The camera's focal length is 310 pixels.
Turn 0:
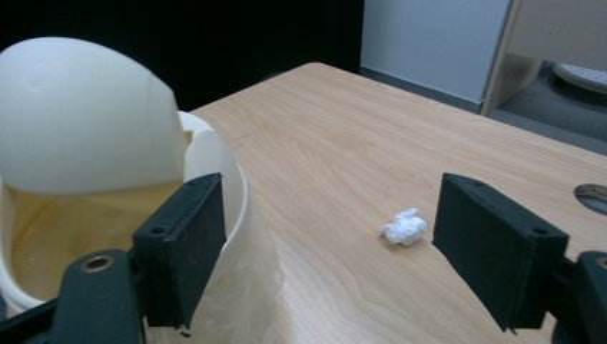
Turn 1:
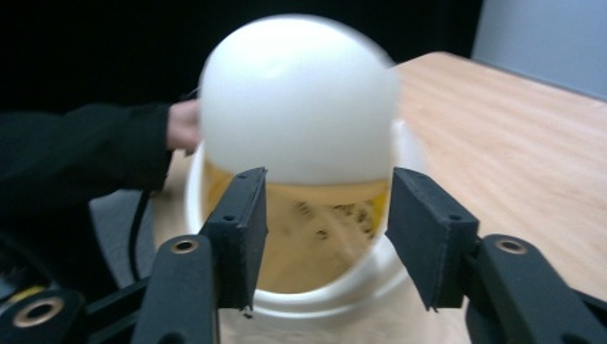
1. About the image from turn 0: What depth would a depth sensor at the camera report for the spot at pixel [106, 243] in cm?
22.5
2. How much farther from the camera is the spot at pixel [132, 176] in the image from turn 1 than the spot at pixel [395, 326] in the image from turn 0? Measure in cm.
7.9
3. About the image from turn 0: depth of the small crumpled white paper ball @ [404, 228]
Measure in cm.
29.1
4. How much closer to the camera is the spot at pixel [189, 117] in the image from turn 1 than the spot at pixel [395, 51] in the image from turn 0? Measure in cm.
126.1
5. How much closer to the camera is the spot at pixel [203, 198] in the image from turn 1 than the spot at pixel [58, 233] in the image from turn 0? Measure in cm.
3.6
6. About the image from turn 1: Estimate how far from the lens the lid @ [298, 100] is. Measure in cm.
11.8
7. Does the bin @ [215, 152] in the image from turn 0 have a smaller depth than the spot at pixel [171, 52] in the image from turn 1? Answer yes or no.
yes
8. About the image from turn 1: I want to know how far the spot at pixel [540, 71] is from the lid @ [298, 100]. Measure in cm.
169.7
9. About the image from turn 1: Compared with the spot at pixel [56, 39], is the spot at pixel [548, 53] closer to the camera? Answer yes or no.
no
